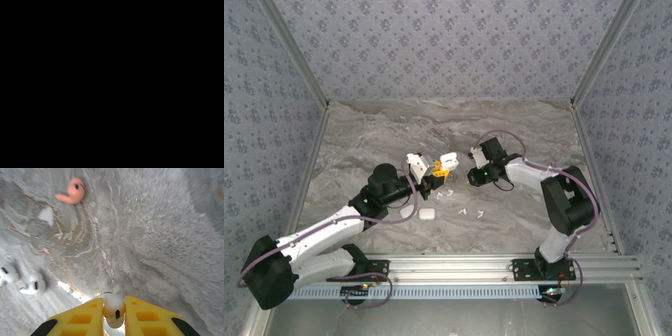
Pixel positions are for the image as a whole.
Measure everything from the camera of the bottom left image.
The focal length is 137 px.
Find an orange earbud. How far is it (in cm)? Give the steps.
Pixel: (71, 192)
Opposite edges: (64, 201), (83, 183)
Apparent span = sqrt((83 - 64)^2 + (201 - 183)^2) = 26 px
True span: about 2.5 cm
Depth = focal length * true span / apparent span = 137 * 2.5 / 26 = 13.2 cm
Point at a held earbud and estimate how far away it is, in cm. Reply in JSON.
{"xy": [113, 309], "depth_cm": 8.0}
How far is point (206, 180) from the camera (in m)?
0.101
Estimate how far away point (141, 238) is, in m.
0.115
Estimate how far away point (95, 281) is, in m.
0.127
